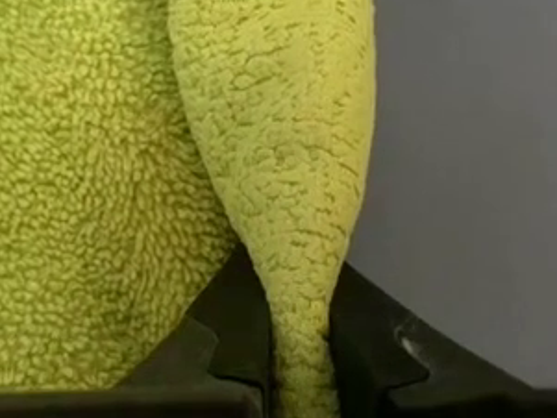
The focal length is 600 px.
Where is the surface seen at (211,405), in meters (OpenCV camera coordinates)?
(-0.004, 0.012, 0.036)

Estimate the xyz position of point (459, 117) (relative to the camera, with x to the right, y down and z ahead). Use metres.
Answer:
(0.050, -0.026, 0.170)

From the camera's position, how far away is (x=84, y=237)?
10.5cm

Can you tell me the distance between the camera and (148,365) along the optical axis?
0.064m

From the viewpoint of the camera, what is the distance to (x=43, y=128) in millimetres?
105

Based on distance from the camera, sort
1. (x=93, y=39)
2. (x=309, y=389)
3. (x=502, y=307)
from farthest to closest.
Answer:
(x=502, y=307), (x=93, y=39), (x=309, y=389)

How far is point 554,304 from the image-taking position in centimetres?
17.3

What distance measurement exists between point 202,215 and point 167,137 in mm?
16

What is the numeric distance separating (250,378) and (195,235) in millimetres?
50

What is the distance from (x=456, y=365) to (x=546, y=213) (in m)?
0.126

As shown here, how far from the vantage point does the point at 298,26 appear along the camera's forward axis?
0.096m

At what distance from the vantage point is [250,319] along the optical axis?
75mm

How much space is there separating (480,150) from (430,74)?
25 mm

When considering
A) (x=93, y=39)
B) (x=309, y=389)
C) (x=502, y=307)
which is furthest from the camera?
(x=502, y=307)

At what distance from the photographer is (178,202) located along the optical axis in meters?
0.108

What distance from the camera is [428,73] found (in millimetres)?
168

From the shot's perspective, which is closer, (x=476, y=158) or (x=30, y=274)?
(x=30, y=274)

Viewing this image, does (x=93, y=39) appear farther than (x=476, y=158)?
No

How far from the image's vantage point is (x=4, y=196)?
0.102m

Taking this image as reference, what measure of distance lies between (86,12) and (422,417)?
0.306ft

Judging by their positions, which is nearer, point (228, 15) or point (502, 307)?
point (228, 15)

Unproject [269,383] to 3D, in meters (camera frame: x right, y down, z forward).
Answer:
(-0.001, 0.019, 0.066)
